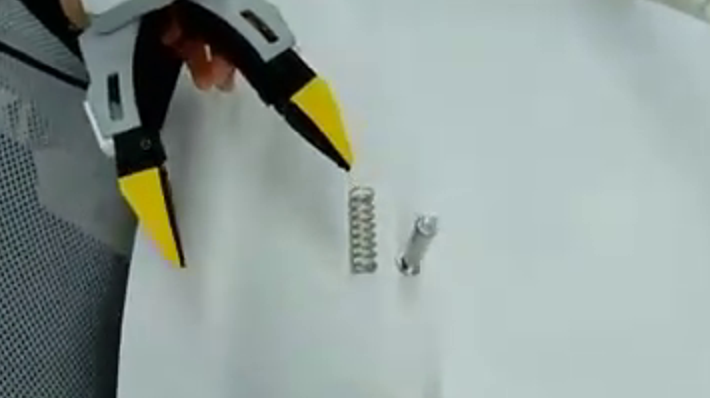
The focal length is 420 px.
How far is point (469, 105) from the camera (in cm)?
30.9
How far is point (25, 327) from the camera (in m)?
0.182
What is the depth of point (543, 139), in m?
0.303
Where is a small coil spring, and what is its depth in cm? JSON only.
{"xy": [363, 219], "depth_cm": 26.3}
